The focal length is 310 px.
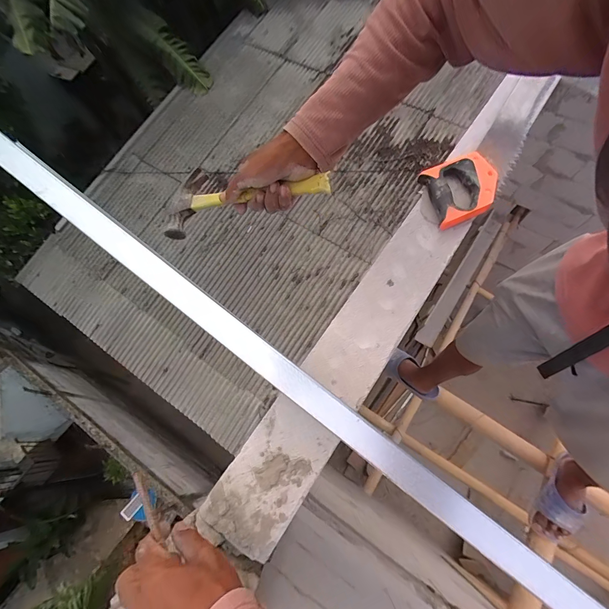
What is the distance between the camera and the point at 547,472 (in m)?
1.01

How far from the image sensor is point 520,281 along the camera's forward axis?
60.6 cm

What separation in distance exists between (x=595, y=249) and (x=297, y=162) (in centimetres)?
47.3

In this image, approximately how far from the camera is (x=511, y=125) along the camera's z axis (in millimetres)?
615

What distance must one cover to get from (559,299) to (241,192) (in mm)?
538

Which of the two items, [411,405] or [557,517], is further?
[411,405]

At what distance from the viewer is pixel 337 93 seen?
0.36m

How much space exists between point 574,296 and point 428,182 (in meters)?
0.30

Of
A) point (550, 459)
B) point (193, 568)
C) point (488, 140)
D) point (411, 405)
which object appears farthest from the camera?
point (411, 405)

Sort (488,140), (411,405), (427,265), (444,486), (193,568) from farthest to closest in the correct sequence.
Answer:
1. (411,405)
2. (488,140)
3. (427,265)
4. (444,486)
5. (193,568)

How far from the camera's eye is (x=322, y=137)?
0.38 m

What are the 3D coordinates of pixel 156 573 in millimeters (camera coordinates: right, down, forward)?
(-124, 225, 263)

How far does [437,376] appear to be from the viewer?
0.96 metres

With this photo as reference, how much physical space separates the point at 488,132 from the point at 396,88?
1.148 ft

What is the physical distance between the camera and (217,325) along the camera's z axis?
0.36 metres

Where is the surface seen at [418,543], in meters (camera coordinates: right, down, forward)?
(0.624, 1.306, 1.720)

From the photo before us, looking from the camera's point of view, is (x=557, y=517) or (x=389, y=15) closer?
(x=389, y=15)

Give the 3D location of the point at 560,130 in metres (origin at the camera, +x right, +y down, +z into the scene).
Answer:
(1.739, -1.177, 2.133)

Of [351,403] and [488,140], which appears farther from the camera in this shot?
[488,140]

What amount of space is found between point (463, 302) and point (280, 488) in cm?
254.8

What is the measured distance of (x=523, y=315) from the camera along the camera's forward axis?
59.1 cm

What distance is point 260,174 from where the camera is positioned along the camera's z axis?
396 millimetres

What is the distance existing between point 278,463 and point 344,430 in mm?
111
